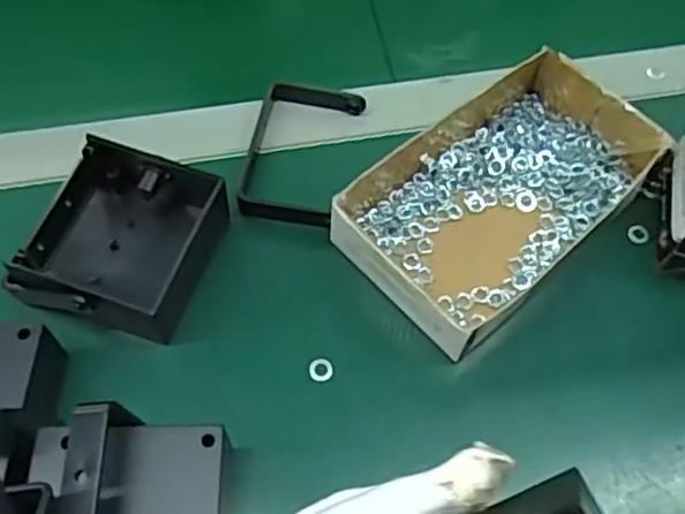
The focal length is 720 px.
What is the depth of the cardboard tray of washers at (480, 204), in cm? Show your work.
Opposite edges: (383, 292), (603, 87)
Physical size ≈ 17.2 cm
Size in the image = √((603 - 383)² + (292 - 87)²) = 301 px
Depth = focal length · physical size / size in the image = 720 · 17.2 / 301 = 41.1 cm
